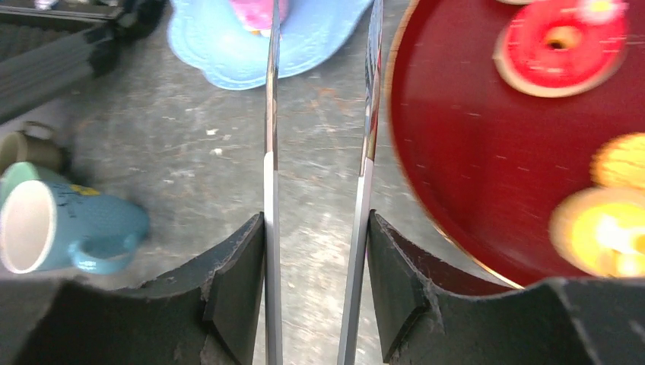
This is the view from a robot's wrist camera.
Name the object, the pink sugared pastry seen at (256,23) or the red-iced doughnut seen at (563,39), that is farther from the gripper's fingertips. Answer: The pink sugared pastry
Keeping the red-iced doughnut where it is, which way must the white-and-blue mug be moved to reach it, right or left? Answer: Right
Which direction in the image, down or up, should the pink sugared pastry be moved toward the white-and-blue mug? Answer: Down
